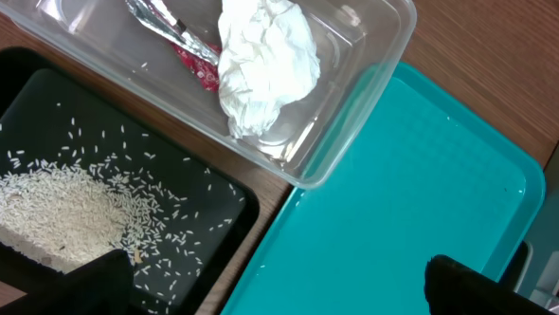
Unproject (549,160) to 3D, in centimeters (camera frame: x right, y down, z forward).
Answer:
(37.6, 0.5, 42.1)

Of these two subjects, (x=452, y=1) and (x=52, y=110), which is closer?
(x=52, y=110)

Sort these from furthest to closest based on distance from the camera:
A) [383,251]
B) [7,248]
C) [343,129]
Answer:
1. [383,251]
2. [7,248]
3. [343,129]

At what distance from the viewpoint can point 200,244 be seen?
0.338 m

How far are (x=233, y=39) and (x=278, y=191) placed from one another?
0.552ft

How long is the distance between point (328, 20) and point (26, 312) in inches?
13.95

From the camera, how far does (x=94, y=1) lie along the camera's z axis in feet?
0.994

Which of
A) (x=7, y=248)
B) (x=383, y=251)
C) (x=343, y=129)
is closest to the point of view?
(x=343, y=129)

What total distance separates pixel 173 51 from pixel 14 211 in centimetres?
22.3

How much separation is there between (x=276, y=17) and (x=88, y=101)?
20.4cm

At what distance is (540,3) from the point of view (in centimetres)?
40.4

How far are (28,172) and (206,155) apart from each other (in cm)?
17.2

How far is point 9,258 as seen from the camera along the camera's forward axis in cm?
30.3

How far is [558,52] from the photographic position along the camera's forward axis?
0.414m

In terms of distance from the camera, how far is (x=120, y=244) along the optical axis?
32.2 centimetres

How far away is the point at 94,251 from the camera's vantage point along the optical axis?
12.49 inches

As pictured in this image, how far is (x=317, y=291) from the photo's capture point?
1.206 ft

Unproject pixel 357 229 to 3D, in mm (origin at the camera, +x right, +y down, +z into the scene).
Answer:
(95, 87, 373)

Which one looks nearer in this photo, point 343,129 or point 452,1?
point 343,129

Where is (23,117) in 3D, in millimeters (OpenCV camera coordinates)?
(-250, -39, 299)

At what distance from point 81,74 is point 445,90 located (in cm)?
41.6

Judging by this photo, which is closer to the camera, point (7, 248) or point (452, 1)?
point (7, 248)

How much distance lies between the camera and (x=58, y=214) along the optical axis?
0.309m
